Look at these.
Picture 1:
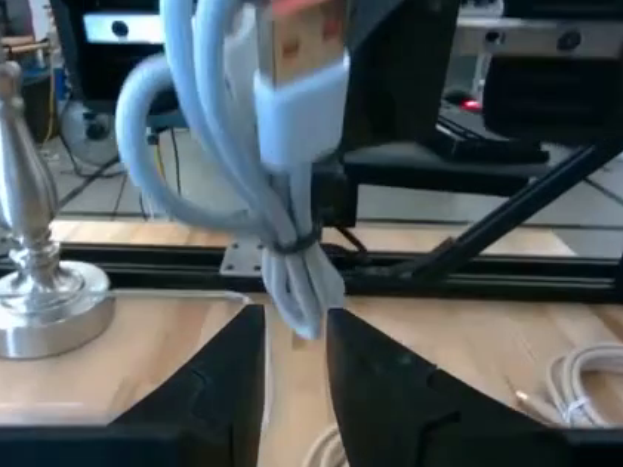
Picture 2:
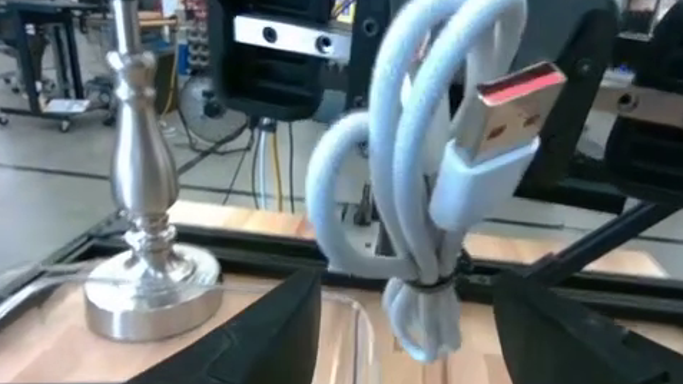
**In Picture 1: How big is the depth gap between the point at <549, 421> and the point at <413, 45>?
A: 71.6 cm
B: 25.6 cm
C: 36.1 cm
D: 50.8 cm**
B: 25.6 cm

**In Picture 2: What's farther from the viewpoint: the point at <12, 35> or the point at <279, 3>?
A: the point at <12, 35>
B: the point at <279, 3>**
A: the point at <12, 35>

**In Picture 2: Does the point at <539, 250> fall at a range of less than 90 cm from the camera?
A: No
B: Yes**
B: Yes

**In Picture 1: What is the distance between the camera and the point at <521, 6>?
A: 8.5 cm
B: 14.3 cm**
B: 14.3 cm

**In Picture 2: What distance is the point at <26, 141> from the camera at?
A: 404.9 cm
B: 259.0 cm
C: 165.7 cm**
A: 404.9 cm

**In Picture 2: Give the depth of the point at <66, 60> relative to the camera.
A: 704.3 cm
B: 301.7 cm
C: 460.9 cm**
C: 460.9 cm

